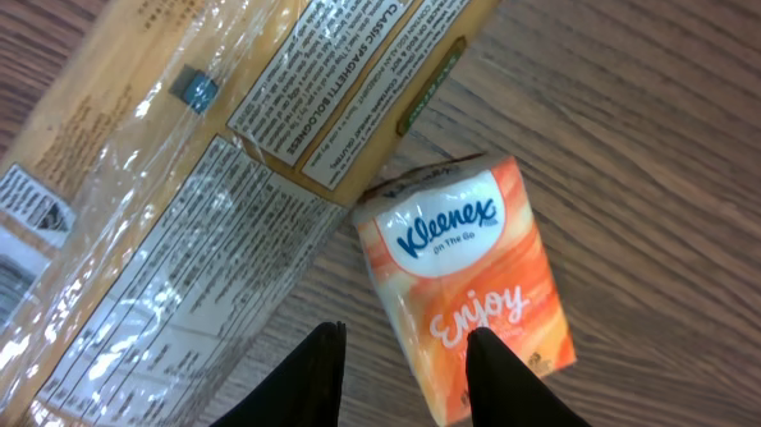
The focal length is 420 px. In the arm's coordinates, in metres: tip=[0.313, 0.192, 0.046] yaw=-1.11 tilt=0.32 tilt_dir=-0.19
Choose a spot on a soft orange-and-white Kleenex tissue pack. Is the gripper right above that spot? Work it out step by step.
Soft orange-and-white Kleenex tissue pack: at (444, 221)
Where the gripper would land: (390, 307)
Offset right in the picture ≈ 0.015 m
Offset up in the picture ≈ 0.023 m
Picture right, in the arm's axes = (cos(yaw), sin(yaw)) = (cos(-1.11), sin(-1.11)) = (0.445, -0.896)
Picture up, in the arm's axes = (-sin(yaw), cos(yaw)) = (0.896, 0.445)
Move = offset right · picture right + offset up · picture up = 0.015 · (0.445, -0.896) + 0.023 · (0.896, 0.445) = (0.027, -0.003) m
New position = tip + move = (0.313, 0.192) + (0.027, -0.003) = (0.340, 0.189) m
Length of the move = √(0.027² + (-0.003)²) = 0.027 m
Lined up (within 0.02 m)? 0.027 ≥ 0.02, so no
